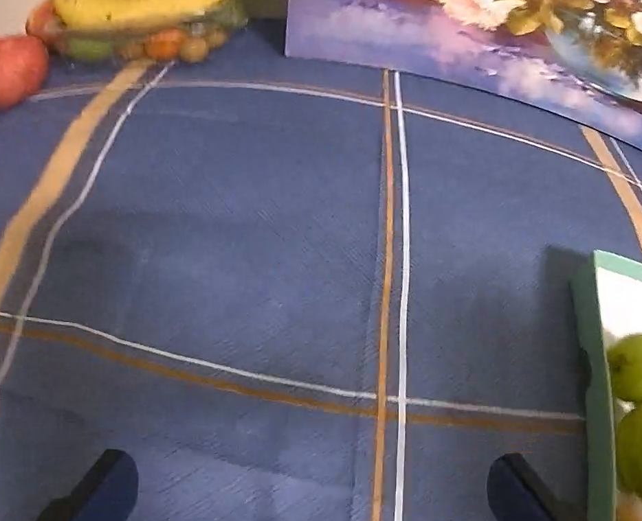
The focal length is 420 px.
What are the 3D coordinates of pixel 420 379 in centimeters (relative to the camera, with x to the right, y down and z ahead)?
(4.7, 5.5, 19.0)

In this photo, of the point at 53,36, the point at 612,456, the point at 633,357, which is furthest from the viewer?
the point at 53,36

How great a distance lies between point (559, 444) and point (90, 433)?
0.751 ft

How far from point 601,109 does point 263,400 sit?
0.415 meters

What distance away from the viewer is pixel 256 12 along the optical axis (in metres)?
0.409

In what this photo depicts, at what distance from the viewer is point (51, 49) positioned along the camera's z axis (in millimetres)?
318

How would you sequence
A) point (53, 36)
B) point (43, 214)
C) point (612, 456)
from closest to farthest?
point (612, 456)
point (43, 214)
point (53, 36)

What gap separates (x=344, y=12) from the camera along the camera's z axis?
0.324 meters

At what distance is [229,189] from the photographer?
24.6 cm

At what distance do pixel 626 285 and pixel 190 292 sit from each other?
268 mm

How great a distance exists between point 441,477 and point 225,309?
129 mm

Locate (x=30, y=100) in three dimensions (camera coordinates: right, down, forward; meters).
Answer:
(-0.269, -0.165, 0.311)

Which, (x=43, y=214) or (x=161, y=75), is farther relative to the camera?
(x=161, y=75)

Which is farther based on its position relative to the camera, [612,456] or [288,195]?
[288,195]

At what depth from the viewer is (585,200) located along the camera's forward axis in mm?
279

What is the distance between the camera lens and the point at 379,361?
0.634ft

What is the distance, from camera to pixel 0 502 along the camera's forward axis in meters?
0.129

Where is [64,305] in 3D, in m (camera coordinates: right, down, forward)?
(-0.135, 0.019, 0.193)

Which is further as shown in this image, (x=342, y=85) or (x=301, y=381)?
(x=342, y=85)

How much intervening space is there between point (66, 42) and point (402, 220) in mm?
349

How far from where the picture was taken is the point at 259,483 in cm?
15.5

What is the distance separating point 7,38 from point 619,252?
1.824ft

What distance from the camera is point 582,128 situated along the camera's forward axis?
35.3cm
